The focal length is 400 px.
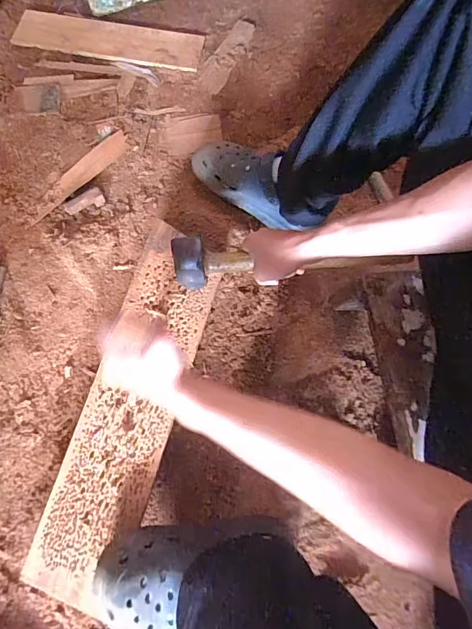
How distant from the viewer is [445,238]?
416mm

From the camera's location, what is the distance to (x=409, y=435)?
52.9cm

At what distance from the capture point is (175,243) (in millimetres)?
516

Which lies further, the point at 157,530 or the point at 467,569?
the point at 157,530

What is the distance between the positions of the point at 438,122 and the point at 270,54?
0.52 metres

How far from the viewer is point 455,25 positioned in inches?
14.77

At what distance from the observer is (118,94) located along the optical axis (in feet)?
2.30

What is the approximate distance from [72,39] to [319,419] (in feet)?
2.81

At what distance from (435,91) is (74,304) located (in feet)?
1.81

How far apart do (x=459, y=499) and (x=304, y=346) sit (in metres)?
0.36

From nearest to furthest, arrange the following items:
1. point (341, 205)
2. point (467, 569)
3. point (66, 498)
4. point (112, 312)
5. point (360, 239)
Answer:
point (467, 569) < point (360, 239) < point (66, 498) < point (112, 312) < point (341, 205)

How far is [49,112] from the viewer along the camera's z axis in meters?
0.67

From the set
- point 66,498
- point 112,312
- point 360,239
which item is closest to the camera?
point 360,239

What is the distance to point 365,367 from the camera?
69.8 cm

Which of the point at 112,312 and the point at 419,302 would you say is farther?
the point at 112,312

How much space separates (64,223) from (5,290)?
15.3 centimetres

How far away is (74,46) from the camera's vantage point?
2.314 ft

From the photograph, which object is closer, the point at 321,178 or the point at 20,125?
the point at 321,178

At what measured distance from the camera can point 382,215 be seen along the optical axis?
434 millimetres

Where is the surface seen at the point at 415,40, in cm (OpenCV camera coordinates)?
(18.5, -29.4, 41.1)

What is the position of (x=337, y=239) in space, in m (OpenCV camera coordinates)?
(0.106, -0.092, 0.462)

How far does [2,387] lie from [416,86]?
65.7 cm

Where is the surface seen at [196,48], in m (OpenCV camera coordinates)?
(-0.083, -0.570, 0.744)
